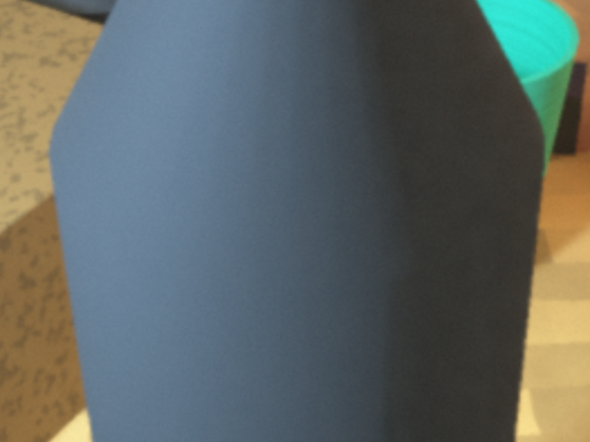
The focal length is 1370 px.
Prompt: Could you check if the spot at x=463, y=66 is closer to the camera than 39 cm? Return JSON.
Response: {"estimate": true}

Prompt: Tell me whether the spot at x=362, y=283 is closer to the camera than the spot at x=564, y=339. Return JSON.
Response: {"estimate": true}

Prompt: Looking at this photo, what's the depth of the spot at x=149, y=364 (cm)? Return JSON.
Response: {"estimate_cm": 23.4}

